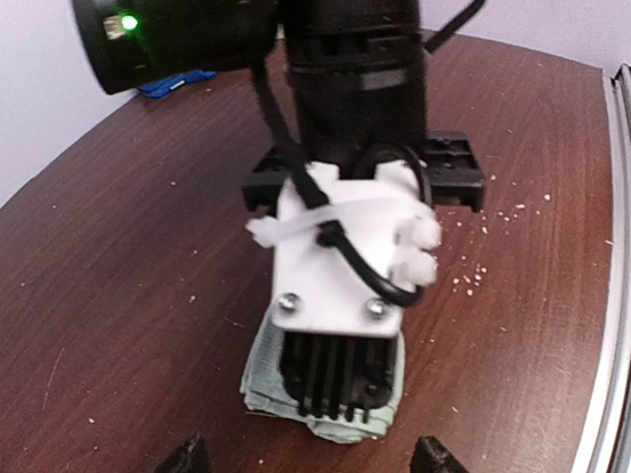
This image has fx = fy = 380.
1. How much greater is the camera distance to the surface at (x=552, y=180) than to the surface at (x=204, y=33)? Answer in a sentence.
The gap is 21.0 centimetres.
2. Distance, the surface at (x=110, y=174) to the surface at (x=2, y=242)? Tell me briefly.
roughly 17.5 centimetres
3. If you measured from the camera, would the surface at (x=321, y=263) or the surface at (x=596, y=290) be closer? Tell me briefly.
Should be the surface at (x=321, y=263).
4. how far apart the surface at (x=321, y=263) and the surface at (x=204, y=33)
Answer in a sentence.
That's roughly 7.8 centimetres.
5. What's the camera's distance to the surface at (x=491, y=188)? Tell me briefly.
Looks like 31.5 centimetres.
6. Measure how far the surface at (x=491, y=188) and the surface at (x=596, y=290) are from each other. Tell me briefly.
roughly 12.8 centimetres
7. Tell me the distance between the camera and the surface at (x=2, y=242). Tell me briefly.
Roughly 38.2 centimetres from the viewpoint.
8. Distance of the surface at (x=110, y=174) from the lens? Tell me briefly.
42.8 centimetres, roughly.
